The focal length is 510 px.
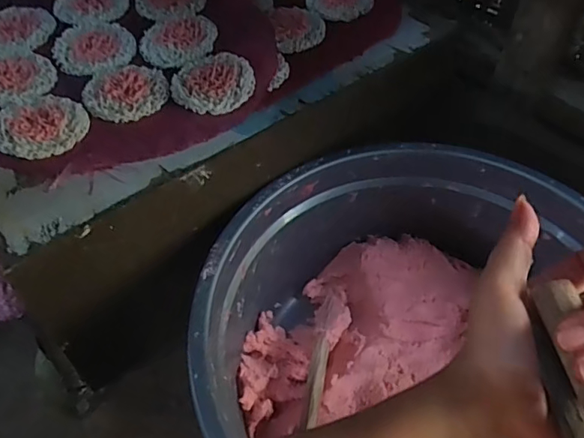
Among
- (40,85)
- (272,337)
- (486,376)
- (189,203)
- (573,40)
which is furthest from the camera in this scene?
(573,40)

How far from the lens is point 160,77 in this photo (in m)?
0.50

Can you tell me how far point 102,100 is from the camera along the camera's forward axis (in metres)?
0.47

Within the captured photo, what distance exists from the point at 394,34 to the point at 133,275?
374mm

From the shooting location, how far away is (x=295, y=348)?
568 mm

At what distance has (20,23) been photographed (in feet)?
1.75

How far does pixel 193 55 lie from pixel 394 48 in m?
0.21

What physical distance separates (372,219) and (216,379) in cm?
28.5

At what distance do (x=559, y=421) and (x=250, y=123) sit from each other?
0.34 meters

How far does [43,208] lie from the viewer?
401 millimetres

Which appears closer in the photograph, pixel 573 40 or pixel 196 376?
pixel 196 376

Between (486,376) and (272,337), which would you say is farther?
(272,337)

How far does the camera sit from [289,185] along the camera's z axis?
51.5cm

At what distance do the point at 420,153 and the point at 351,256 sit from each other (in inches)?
5.76

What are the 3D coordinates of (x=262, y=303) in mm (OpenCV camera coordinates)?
(-33, 93, 561)

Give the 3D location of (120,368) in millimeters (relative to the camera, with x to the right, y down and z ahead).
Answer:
(-188, 164, 561)

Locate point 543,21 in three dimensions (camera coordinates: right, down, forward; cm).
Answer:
(27.8, -21.9, 56.8)

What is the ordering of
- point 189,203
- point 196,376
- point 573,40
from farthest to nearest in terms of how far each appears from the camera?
point 573,40, point 189,203, point 196,376

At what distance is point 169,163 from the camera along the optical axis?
17.07 inches

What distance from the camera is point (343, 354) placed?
561 mm

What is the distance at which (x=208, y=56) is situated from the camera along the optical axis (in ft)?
1.68

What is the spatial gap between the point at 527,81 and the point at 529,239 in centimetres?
41.3

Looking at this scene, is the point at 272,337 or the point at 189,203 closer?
the point at 189,203
